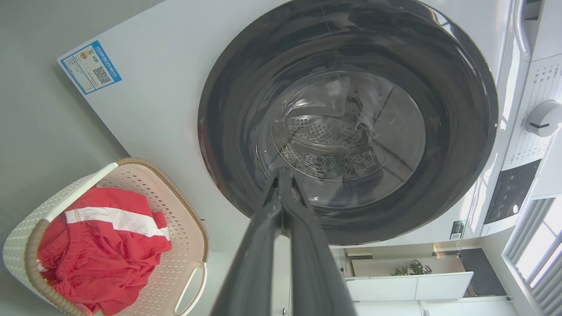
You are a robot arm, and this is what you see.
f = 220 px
less depth (the spot at pixel (185,186) vs the spot at pixel (475,97))	the spot at pixel (475,97)
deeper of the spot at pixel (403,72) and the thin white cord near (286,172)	not in the image
direct distance the spot at pixel (97,196)–the spot at pixel (144,183)	0.08 m
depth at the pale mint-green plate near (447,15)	no pale mint-green plate in view
